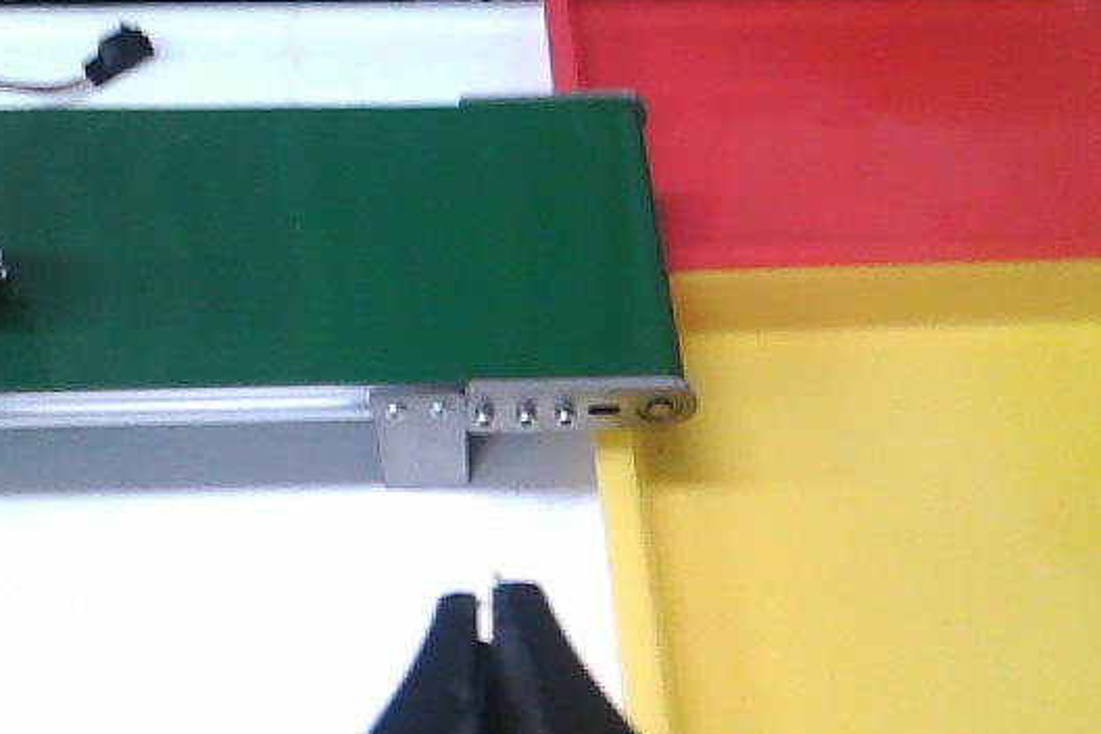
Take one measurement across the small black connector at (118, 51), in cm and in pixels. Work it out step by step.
True span ≈ 3.6 cm
Endpoints: (86, 72), (144, 35)
Span in pixels = √((144 - 86)² + (72 - 35)²) = 69 px
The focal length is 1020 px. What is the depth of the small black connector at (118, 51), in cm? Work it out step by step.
Distance = focal length · true span / span in pixels = 1020 · 3.6 / 69 = 53.2 cm
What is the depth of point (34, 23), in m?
0.576
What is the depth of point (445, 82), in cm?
54.8
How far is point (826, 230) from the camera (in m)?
0.479
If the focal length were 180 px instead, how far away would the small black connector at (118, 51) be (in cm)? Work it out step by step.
Distance = focal length · true span / span in pixels = 180 · 3.6 / 69 = 9.4 cm
